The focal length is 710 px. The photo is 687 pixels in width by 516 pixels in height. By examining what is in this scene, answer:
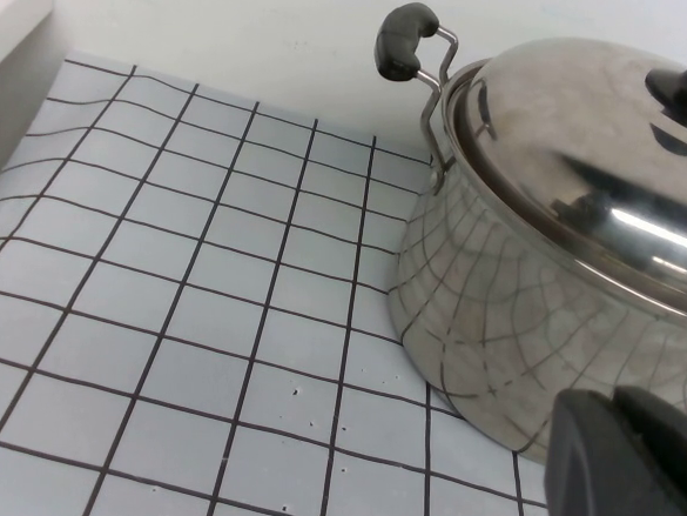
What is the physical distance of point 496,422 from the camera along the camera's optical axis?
1.233 ft

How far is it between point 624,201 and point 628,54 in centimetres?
12.4

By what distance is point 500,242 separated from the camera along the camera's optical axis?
0.322 meters

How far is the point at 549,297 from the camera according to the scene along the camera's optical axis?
314mm

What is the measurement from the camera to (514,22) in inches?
19.79

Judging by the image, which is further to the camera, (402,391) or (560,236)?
(402,391)

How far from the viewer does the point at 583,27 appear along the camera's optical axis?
1.638 ft

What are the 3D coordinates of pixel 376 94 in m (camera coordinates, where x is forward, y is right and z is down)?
(0.555, 0.026, -0.128)

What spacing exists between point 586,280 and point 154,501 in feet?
0.687

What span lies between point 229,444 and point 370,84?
31.3 cm

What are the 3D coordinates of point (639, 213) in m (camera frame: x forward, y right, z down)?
(0.283, 0.116, -0.018)

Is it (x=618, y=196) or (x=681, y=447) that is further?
(x=618, y=196)

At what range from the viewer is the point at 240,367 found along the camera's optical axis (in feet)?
1.265

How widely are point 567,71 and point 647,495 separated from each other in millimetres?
305

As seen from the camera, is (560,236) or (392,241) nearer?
(560,236)

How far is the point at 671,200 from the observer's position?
285mm

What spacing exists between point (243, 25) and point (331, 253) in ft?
0.617

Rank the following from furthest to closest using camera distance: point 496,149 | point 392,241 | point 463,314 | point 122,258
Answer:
point 392,241
point 122,258
point 463,314
point 496,149

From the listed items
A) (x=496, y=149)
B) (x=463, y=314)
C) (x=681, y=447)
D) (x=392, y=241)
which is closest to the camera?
(x=681, y=447)

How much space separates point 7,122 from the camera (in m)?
0.559

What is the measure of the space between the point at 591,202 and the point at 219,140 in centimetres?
33.4

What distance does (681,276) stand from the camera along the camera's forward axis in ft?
0.909

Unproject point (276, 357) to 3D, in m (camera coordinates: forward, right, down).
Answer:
(0.397, -0.038, 0.056)
